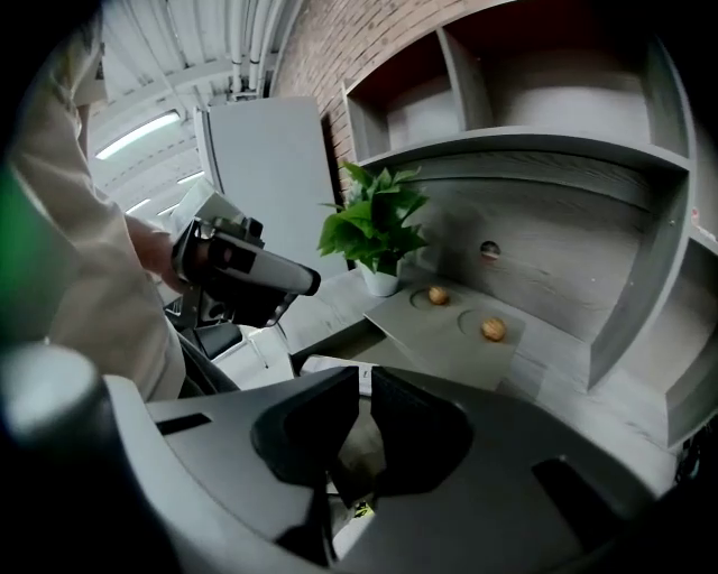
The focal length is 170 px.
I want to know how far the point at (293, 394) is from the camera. 67mm
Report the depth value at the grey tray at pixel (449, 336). 241mm
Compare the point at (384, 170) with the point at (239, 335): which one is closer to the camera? the point at (384, 170)
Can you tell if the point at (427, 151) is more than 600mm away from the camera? no
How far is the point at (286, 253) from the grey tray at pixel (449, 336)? 782mm
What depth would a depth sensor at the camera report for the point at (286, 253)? 785mm
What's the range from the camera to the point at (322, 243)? 262mm
